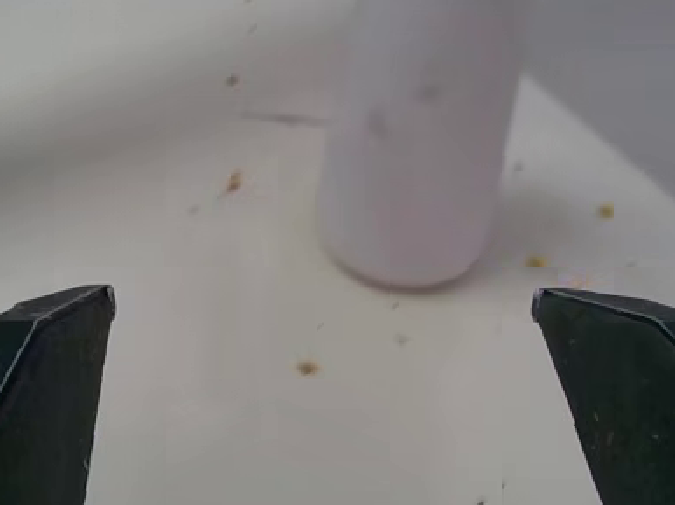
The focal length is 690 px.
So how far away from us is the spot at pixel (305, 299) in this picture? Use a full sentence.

Relative to the camera, the spot at pixel (305, 299) sits at a depth of 301 millimetres.

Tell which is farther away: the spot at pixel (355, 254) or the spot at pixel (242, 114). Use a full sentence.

Of the spot at pixel (355, 254) and the spot at pixel (242, 114), the more distant from the viewpoint is the spot at pixel (242, 114).

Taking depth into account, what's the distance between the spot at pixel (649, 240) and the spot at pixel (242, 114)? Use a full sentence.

As the crow flies, the spot at pixel (649, 240) to the spot at pixel (242, 114) is 221 millimetres.

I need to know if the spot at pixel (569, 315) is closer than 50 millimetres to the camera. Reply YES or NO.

NO.

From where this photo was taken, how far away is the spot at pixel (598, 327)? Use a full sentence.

The z-distance from the camera to the spot at pixel (598, 327) is 92 millimetres.

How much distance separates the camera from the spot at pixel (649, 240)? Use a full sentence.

The spot at pixel (649, 240) appears at a camera distance of 353 millimetres.

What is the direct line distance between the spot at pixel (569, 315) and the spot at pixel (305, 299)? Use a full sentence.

As the crow flies, the spot at pixel (569, 315) to the spot at pixel (305, 299) is 207 millimetres.

